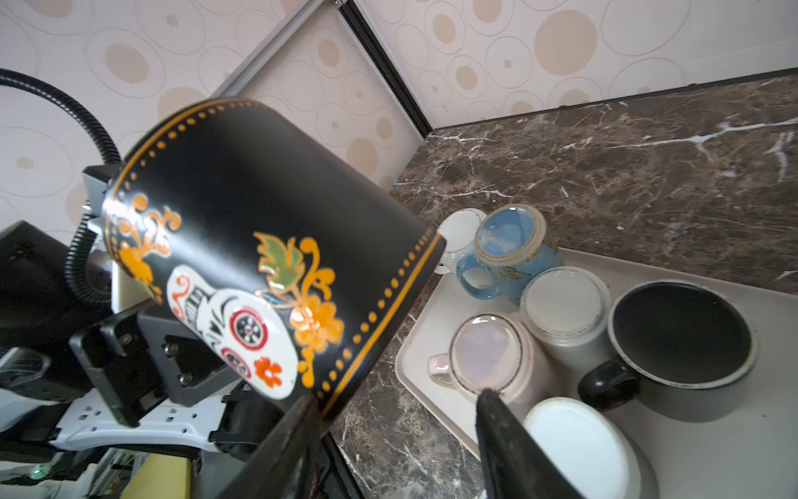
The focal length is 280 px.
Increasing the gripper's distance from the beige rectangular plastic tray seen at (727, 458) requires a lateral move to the left.
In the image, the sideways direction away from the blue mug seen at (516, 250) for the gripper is left.
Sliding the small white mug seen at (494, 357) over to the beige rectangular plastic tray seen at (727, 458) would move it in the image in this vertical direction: down.
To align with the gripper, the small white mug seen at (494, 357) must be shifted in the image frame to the left.
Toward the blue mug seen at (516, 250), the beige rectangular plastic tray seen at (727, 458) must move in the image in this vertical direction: up.
